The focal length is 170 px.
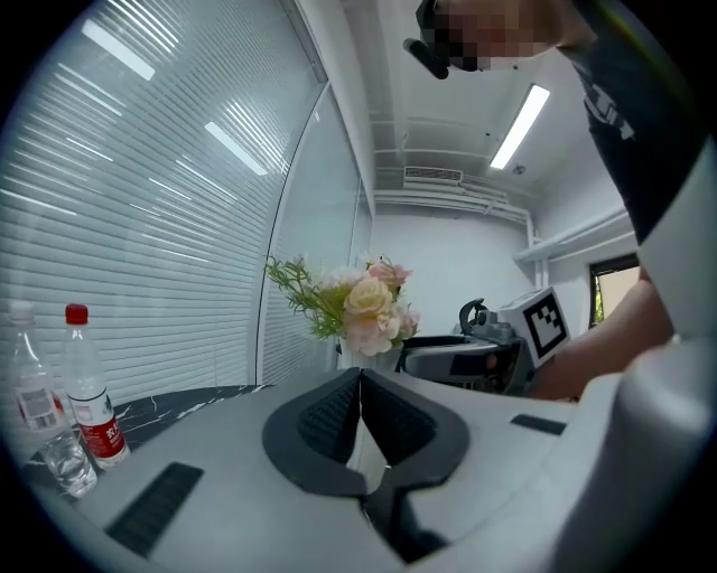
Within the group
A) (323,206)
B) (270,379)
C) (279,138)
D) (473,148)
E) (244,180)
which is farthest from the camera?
(473,148)

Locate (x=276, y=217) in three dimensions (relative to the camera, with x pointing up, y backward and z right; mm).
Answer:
(276, -620, -329)

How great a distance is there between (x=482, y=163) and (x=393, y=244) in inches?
82.20

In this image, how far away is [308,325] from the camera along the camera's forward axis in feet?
3.31

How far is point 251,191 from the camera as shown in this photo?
19.26 inches

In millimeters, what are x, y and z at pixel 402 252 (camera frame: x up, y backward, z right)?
(572, -2811, 774)

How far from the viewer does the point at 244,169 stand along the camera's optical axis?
1.428 feet

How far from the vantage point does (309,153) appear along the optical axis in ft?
2.55

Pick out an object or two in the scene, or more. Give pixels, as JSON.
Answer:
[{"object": "flowers", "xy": [364, 309]}]

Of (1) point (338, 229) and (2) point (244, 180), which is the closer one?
(2) point (244, 180)

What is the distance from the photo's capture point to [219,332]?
17.32 inches

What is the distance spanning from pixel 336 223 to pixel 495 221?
3.07 metres

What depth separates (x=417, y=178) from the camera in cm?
225.5

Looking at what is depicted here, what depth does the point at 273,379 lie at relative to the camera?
0.70m

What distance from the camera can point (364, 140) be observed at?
174.1cm

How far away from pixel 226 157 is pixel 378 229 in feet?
9.08

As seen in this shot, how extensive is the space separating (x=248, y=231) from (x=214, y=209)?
146 mm

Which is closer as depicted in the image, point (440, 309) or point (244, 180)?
point (244, 180)
